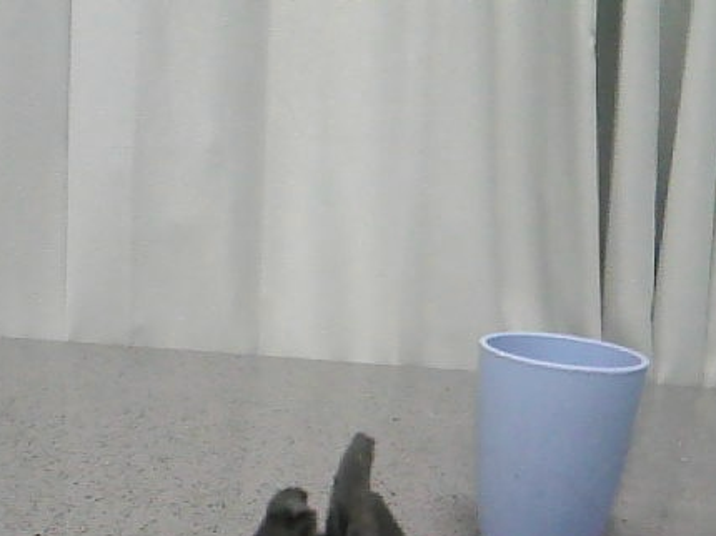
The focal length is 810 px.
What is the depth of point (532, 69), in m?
0.741
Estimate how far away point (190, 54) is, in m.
0.725
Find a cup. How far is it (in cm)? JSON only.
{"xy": [558, 395], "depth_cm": 36.4}
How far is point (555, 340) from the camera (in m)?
0.430
